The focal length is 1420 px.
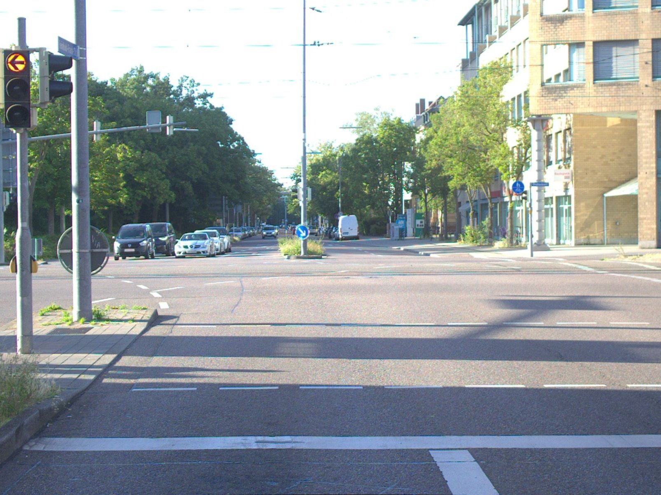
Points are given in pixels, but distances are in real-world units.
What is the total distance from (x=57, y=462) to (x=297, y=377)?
426 centimetres

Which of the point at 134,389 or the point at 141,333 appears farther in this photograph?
the point at 141,333

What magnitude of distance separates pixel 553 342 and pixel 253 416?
6.31 metres

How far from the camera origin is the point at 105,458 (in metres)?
8.92

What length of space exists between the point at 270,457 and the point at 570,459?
1877 mm

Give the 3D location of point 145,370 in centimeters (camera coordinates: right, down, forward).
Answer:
(-177, 117, 1358)

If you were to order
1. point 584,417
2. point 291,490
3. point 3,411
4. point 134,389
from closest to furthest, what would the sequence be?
point 291,490 < point 3,411 < point 584,417 < point 134,389

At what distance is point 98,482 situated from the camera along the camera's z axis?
8.15 metres

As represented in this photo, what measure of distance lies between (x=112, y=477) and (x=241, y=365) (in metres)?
5.60

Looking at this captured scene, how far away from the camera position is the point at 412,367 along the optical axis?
13817mm

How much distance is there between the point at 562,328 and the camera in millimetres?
17802

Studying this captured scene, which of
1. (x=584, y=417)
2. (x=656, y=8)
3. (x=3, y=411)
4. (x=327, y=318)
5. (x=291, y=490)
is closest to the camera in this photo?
(x=291, y=490)

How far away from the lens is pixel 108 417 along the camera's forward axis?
10697mm

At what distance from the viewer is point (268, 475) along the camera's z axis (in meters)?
8.36

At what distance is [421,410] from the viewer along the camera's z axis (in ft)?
36.1

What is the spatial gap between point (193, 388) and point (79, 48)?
7.29m

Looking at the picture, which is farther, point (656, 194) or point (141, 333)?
point (656, 194)

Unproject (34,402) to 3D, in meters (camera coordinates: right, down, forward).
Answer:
(-2.16, 1.13, 10.36)

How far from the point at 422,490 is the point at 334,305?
13.8m

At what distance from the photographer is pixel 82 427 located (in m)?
10.1

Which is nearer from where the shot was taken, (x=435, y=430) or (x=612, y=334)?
(x=435, y=430)

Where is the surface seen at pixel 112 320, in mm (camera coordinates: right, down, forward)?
(-2884, 957, 18771)

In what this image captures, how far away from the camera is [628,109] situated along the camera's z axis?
230ft
